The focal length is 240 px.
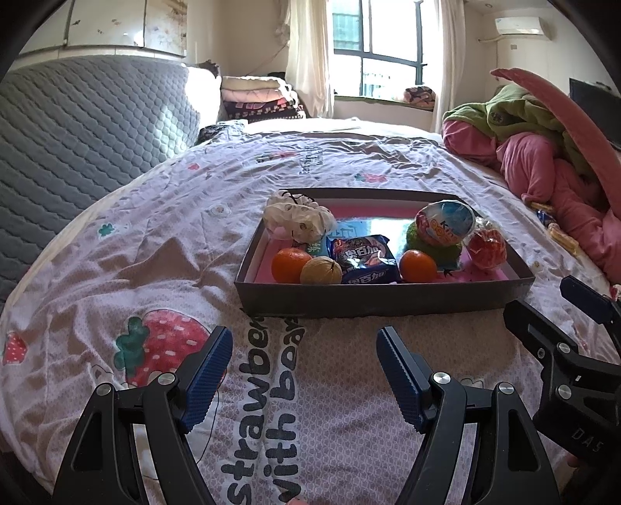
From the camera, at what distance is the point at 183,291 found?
9.14 inches

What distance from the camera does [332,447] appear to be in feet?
0.38

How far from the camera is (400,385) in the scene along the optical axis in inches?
3.15

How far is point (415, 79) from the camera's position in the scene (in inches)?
97.26

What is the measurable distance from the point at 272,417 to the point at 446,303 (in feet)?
0.55

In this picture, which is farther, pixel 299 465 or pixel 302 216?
pixel 302 216

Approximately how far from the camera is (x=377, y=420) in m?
0.13

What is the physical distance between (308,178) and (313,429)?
45.3 cm

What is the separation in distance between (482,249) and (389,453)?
210 millimetres

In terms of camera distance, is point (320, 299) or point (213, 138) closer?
point (320, 299)

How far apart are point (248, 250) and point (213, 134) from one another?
3.979ft

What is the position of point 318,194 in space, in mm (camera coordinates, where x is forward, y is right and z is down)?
(365, 18, -113)

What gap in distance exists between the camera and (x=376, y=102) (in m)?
2.25

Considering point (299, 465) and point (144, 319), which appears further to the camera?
point (144, 319)

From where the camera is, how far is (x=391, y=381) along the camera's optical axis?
90 mm

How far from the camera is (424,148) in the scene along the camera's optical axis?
0.74m

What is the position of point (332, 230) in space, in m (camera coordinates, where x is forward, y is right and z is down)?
(0.273, 0.029, -0.042)
